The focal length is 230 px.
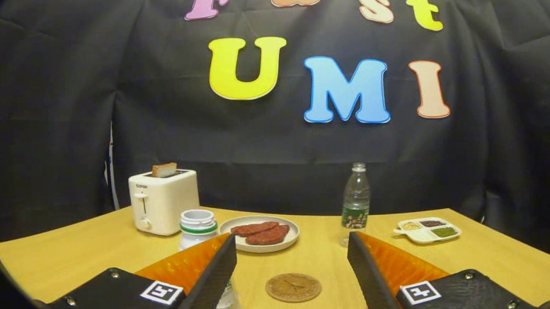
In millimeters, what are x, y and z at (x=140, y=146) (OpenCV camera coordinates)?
(-581, -32, 881)

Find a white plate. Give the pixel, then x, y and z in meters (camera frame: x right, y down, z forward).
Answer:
(294, 228), at (0.047, 0.228, 0.590)

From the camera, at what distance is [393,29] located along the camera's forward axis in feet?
2.642

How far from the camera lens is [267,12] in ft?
2.824

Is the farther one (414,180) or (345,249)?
(414,180)

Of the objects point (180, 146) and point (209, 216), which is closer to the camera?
point (209, 216)

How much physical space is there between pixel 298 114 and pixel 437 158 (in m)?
0.622

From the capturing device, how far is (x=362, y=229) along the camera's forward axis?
1.610ft

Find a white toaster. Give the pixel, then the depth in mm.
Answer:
(163,201), 477 mm

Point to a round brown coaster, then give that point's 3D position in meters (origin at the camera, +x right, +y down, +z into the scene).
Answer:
(293, 288), at (0.024, 0.258, 0.329)

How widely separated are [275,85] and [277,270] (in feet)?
2.391

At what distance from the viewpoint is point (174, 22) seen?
865 mm

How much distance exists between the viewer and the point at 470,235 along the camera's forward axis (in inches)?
16.95

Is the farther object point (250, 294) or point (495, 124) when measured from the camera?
point (495, 124)

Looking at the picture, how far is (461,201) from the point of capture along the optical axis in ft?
2.574

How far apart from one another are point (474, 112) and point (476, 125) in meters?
0.070

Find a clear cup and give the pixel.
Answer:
(198,225)

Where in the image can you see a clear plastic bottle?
[355,197]

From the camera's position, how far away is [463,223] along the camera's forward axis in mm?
519

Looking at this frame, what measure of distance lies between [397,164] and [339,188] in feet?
0.851

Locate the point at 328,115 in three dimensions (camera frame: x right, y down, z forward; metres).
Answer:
(0.203, -0.169, 0.852)

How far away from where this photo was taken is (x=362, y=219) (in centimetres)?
48.5
